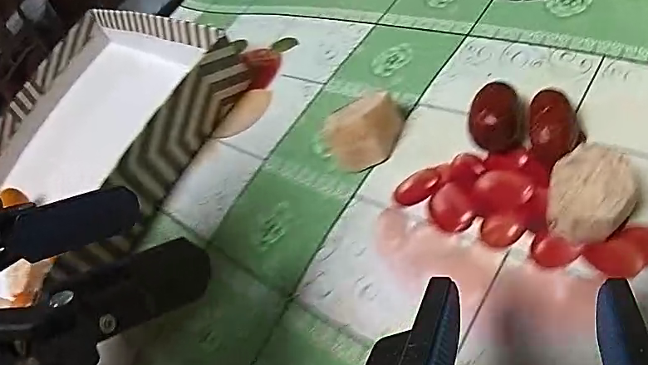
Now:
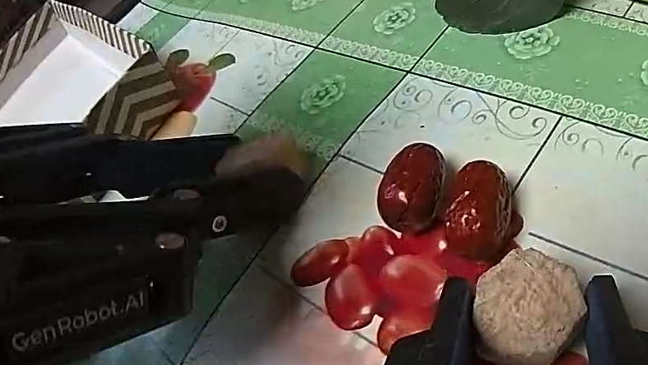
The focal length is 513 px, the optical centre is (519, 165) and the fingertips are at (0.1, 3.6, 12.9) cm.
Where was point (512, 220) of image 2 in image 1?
[578, 133]
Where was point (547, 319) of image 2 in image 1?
[607, 195]
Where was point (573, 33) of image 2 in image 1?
out of view
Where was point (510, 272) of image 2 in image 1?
[579, 159]
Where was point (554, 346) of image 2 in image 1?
[614, 213]
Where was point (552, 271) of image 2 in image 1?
[610, 160]
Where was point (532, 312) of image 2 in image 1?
[596, 189]
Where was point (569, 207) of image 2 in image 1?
[620, 121]
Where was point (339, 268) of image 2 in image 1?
[437, 188]
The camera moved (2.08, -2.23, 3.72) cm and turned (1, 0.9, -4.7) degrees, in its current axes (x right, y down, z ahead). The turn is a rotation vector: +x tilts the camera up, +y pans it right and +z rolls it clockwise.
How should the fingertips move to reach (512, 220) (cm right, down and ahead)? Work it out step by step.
In image 1: (578, 133)
Lens distortion: small
Without the rotation = (578, 133) rotated by (-1, -0.9, 4.7) degrees = (572, 147)
Parallax in y = 147 - 220 = -73 px
Pixels from centre = 147 - 165 = -18 px
Depth = (focal length * move down - pixels from centre * move ahead) / parallax = (513 * (-2.23) - (-18) * 3.72) / (-73) = (-1143.99 - (-66.96)) / (-73) = -1077.03 / (-73) = 14.8 cm
Right of the camera = (x - centre x) * depth / focal length = (512 - 519) * 14.8 / 513 = -0.2 cm
Down from the camera = (y - centre y) * depth / focal length = (220 - 165) * 14.8 / 513 = 1.6 cm
From the fingertips = (right, down, depth) - fingertips = (-0.2, 1.6, 14.8) - (0.1, 3.6, 12.9) = (-0.3, -2.0, 1.9) cm
If I closed now, would that point be between the fingertips? no
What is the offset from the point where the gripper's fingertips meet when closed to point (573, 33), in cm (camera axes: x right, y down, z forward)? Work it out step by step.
In image 1: out of view, so can't triangulate
Depth by eye: about 20.0 cm
Right of the camera: about 2.2 cm
Down from the camera: about -5.3 cm
From the fingertips = (right, down, depth) - fingertips = (2.2, -5.3, 20.0) - (0.1, 3.6, 12.9) = (2.1, -8.9, 7.1) cm
If I closed now, would that point be between the fingertips? no
